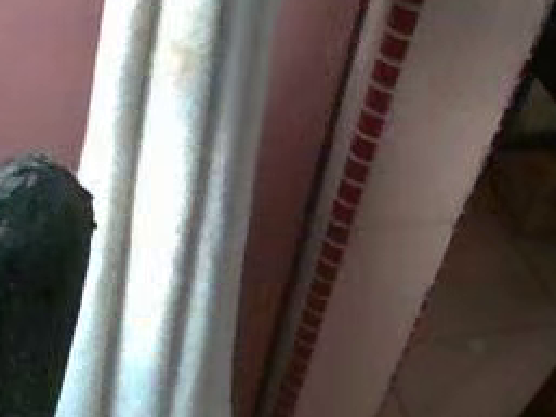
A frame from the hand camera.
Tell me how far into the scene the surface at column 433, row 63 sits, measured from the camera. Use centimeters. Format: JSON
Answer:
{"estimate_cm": 53.9}
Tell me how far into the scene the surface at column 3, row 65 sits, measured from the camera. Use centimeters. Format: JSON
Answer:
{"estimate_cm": 44.0}
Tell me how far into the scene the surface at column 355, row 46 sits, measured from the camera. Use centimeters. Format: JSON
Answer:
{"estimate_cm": 53.4}
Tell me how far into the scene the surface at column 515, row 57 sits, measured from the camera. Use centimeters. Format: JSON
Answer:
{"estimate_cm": 55.0}
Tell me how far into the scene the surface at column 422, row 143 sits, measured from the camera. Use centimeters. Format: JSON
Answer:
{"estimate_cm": 59.0}
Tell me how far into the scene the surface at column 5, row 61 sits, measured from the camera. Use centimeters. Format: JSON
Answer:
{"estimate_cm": 43.8}
